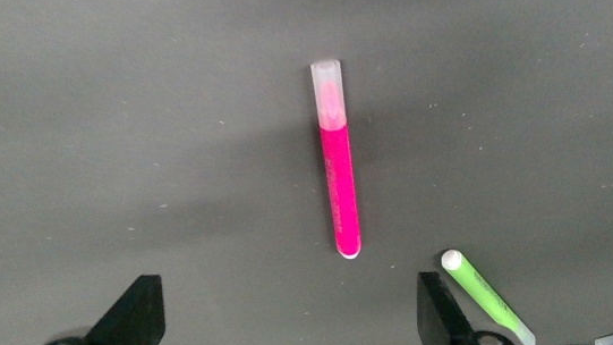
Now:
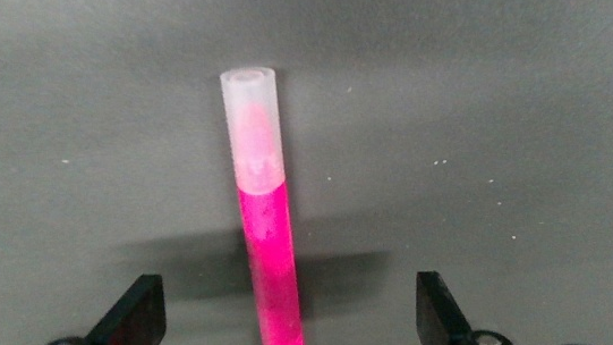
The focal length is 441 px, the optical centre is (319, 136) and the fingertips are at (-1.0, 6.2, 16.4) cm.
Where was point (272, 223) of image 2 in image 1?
[339, 147]
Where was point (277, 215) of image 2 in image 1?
[342, 141]
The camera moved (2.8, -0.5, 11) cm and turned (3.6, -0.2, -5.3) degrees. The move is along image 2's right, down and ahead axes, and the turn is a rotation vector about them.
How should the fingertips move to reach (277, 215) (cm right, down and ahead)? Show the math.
In image 1: (342, 141)
Lens distortion: small
Corrected for the turn = (342, 141) rotated by (-3.6, 0.2, 5.3) degrees = (342, 171)
Disparity in x = 342 - 277 = 65 px
Pixels from centre = 342 - 319 = 23 px
Depth = (focal length * move right - pixels from centre * move ahead) / disparity = (441 * 2.8 - 23 * 11) / 65 = (1234.8 - 253) / 65 = 981.8 / 65 = 15.1 cm
Right of the camera = (x - centre x) * depth / focal length = (277 - 319) * 15.1 / 441 = -1.4 cm
Down from the camera = (y - centre y) * depth / focal length = (215 - 136) * 15.1 / 441 = 2.7 cm
Offset = (right, down, depth) - fingertips = (-1.4, 2.7, 15.1) - (-1.0, 6.2, 16.4) = (-0.4, -3.5, -1.3) cm
Between the fingers? no
